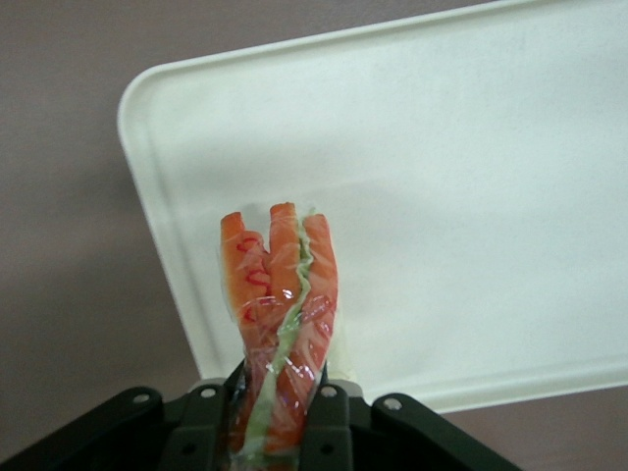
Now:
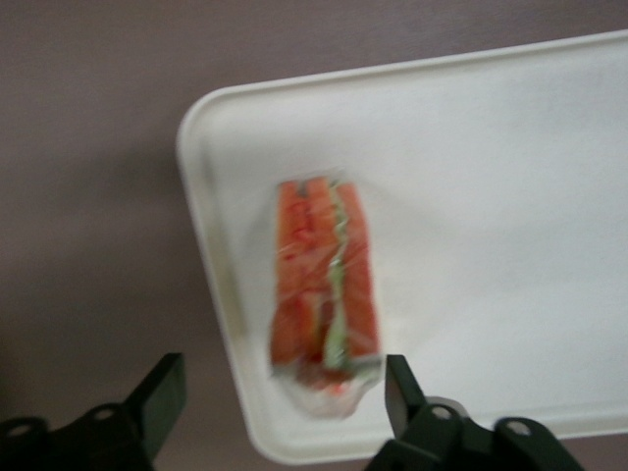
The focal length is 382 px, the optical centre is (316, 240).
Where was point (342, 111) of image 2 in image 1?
[276, 83]
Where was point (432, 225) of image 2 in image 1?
[374, 194]
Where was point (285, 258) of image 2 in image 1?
moved
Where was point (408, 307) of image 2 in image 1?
[358, 278]
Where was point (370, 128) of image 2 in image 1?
[305, 99]
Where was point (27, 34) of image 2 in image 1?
out of view
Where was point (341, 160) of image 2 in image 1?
[279, 133]
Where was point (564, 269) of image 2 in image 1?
[507, 233]
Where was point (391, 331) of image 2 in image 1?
[342, 302]
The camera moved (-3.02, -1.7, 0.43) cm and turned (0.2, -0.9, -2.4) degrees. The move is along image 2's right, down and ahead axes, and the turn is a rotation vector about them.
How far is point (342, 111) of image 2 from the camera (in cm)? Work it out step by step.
Same point in image 1: (276, 83)
Lens distortion: small
With the camera's turn undone = (276, 83) rotated by (-0.2, 0.9, 2.4) degrees = (289, 83)
Shift in x = 289 - 342 = -53 px
Pixels from centre = 289 - 316 = -27 px
Depth = (focal length * move right - pixels from centre * move ahead) / shift = (382 * (-3.02) - (-27) * 0.43) / (-53) = (-1153.64 - (-11.61)) / (-53) = -1142.03 / (-53) = 21.5 cm
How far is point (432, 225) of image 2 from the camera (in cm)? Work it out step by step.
Same point in image 1: (374, 194)
Lens distortion: small
With the camera's turn undone = (374, 194) rotated by (-0.2, 0.9, 2.4) degrees = (382, 198)
Shift in x = 382 - 432 = -50 px
Pixels from centre = 382 - 316 = 66 px
Depth = (focal length * move right - pixels from centre * move ahead) / shift = (382 * (-3.02) - 66 * 0.43) / (-50) = (-1153.64 - 28.38) / (-50) = -1182.02 / (-50) = 23.6 cm
